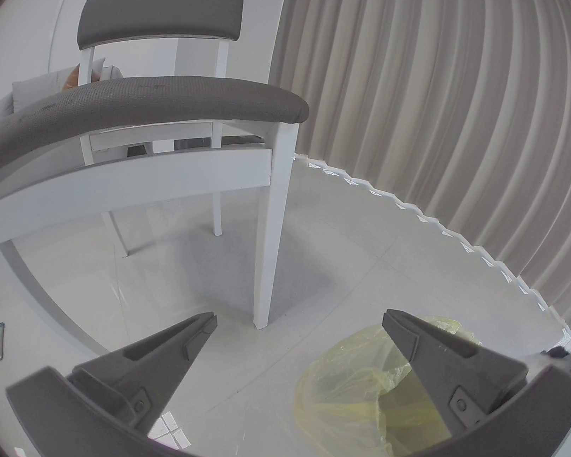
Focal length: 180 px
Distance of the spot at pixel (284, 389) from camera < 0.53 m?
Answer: yes
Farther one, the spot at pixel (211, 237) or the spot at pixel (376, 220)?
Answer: the spot at pixel (376, 220)
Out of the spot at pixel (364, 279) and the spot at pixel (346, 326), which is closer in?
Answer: the spot at pixel (346, 326)
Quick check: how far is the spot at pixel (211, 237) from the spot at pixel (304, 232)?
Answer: 0.367 m
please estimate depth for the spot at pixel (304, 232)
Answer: 0.747 m
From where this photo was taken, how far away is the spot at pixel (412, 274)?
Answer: 0.616 m
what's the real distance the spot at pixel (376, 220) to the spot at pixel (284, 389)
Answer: 0.889 m
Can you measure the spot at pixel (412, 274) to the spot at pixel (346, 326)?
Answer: 0.391 m
